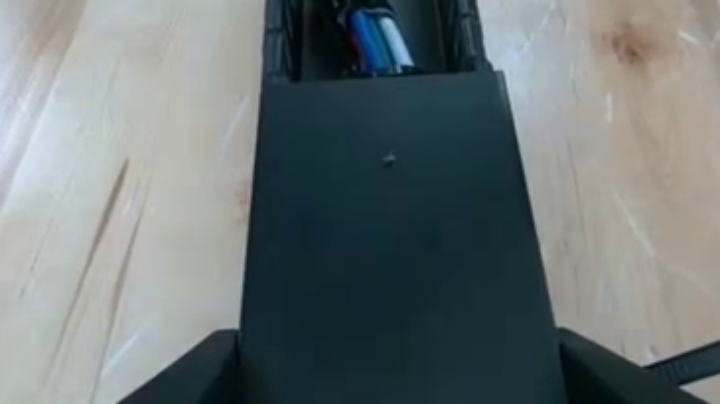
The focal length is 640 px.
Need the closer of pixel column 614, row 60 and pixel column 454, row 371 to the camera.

The closer one is pixel column 454, row 371.

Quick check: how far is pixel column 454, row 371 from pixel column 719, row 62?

I get 6 inches.

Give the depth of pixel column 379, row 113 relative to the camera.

Close to 5 inches.

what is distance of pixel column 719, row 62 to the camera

Close to 8 inches.

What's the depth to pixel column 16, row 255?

7 inches from the camera.

